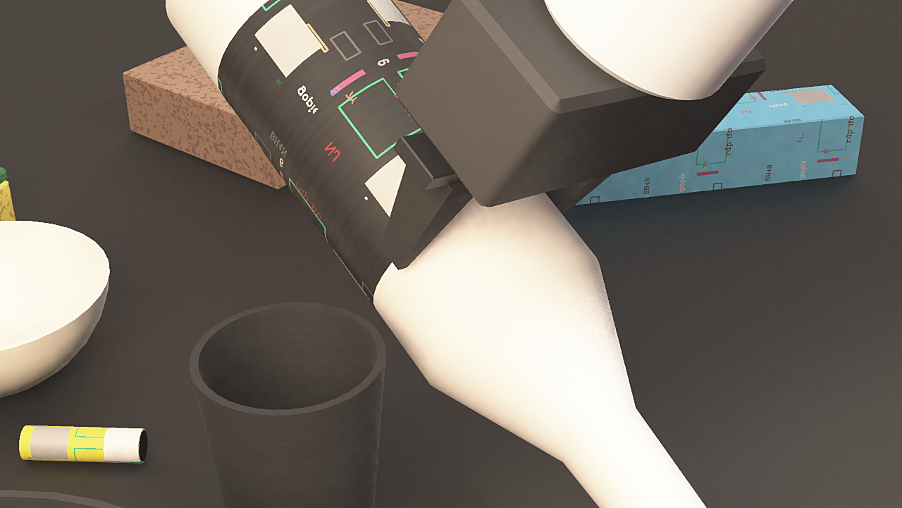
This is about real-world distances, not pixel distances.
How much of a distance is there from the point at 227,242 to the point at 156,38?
0.29 metres

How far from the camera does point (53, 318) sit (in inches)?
26.43

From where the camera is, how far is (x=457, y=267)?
0.49 m

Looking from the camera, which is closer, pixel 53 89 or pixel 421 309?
pixel 421 309

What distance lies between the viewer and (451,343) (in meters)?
0.49

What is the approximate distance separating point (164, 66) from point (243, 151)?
0.09 metres

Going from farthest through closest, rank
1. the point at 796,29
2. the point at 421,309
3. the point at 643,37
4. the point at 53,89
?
the point at 796,29, the point at 53,89, the point at 421,309, the point at 643,37

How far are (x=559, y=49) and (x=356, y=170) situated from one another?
10.8 cm

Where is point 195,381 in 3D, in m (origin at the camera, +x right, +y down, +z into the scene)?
(-0.084, 0.042, 0.470)

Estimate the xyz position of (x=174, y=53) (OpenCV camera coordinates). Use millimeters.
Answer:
(-167, -121, 863)

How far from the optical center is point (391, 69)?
0.52m

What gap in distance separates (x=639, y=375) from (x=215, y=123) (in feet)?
0.99

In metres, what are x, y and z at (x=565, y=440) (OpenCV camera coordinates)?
(0.039, 0.064, 0.491)

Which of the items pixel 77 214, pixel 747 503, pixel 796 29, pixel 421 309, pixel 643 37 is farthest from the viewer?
pixel 796 29

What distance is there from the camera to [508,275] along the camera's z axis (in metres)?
0.49

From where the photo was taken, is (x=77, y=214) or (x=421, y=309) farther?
(x=77, y=214)

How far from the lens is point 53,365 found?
0.61 meters

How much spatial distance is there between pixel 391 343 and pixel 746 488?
0.591 feet

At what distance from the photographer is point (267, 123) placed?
0.53 m

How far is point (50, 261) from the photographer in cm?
67.8

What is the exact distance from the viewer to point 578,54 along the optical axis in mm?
433

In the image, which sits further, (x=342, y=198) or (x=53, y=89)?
(x=53, y=89)

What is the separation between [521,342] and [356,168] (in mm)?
87
